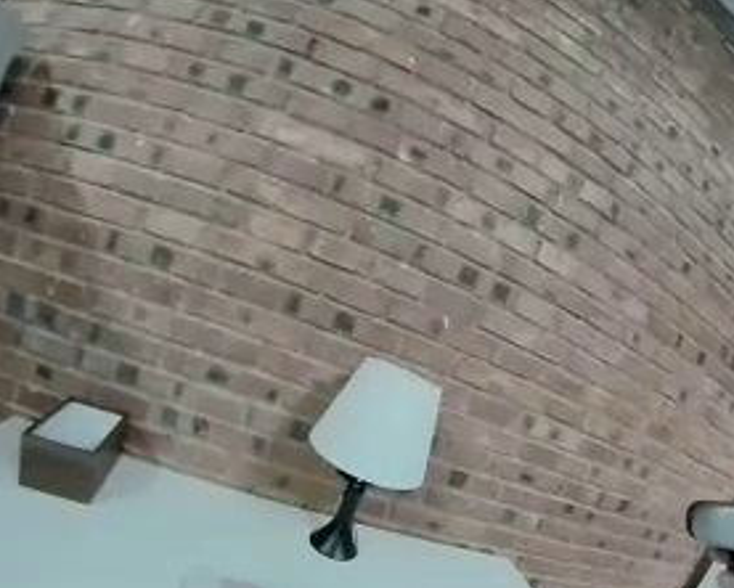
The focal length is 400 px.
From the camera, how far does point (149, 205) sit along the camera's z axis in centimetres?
72.0

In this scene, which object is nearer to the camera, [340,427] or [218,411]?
[340,427]

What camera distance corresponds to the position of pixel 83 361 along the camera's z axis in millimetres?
693

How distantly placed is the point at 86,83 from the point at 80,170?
0.182 m

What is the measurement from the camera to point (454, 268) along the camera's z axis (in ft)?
2.636

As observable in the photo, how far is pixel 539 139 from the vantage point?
83.4 cm

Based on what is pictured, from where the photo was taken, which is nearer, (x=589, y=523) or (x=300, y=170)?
(x=300, y=170)

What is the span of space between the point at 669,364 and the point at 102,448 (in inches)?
49.97

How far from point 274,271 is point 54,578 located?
0.598 m

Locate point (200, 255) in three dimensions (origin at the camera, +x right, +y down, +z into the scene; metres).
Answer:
(-0.307, -0.080, 0.734)

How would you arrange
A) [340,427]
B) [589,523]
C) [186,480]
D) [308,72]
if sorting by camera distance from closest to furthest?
[340,427]
[186,480]
[308,72]
[589,523]

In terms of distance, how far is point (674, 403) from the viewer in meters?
0.890

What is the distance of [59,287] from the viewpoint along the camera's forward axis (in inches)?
27.14

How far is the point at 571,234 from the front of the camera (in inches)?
33.16

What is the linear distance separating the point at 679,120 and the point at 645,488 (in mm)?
1007

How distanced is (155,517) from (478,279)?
2.444 feet

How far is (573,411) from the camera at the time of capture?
840 mm

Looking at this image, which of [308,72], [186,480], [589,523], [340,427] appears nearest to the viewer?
[340,427]

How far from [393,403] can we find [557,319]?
46.1 cm

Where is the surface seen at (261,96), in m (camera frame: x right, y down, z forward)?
(-0.196, -0.379, 0.753)

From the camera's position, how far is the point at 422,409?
2.027 ft

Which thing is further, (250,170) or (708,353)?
(708,353)

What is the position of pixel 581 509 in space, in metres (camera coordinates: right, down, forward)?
(0.563, 0.531, 0.845)
